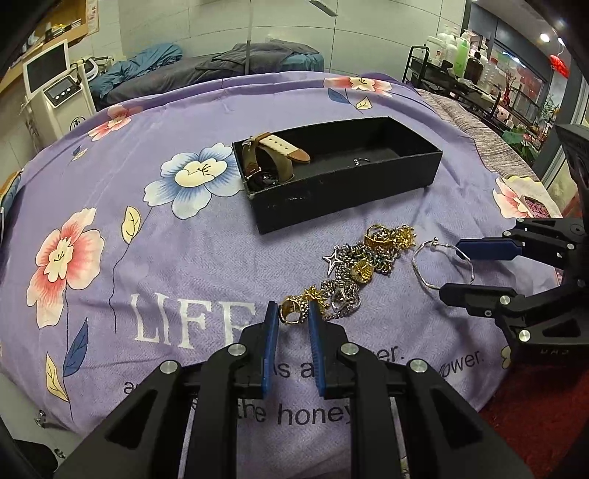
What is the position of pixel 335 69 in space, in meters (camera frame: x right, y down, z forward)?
(0.259, -1.136, 1.074)

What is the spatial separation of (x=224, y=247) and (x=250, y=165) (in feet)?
0.301

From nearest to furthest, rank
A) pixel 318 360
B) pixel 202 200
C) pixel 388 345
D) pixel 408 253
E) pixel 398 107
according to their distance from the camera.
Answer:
pixel 318 360 → pixel 388 345 → pixel 408 253 → pixel 202 200 → pixel 398 107

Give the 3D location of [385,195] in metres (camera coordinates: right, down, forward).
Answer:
(0.088, -0.052, 0.200)

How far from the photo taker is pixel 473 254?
140 millimetres

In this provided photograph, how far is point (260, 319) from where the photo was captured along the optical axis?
14.0 centimetres

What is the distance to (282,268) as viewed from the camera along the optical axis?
164mm

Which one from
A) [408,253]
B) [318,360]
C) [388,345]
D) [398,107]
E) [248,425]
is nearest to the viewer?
[318,360]

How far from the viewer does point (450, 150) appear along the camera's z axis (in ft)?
0.917

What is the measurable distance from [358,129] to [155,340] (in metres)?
0.288

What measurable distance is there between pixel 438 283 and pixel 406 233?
0.049 m

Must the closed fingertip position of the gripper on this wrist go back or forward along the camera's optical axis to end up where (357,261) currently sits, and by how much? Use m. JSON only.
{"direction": "forward", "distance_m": 0.033}

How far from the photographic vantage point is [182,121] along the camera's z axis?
13.17 inches

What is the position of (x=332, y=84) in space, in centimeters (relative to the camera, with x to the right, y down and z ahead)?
(8.2, -35.0, 38.0)

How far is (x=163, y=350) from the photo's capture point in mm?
125

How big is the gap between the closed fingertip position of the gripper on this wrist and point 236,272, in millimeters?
54

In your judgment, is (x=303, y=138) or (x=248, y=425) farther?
(x=303, y=138)

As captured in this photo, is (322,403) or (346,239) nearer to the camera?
(322,403)

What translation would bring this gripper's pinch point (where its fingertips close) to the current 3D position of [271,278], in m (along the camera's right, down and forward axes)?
(-0.016, -0.014, 0.029)

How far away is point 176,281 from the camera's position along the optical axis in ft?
0.487

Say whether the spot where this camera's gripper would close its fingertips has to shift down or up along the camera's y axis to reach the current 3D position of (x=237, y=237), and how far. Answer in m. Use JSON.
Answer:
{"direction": "up", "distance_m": 0.044}

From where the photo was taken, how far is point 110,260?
0.160 m

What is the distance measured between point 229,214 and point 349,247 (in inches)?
4.29

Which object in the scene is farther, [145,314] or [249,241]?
[249,241]

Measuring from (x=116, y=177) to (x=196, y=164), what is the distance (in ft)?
0.451

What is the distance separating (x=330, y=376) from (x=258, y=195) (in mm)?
121

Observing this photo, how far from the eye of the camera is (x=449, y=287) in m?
0.120
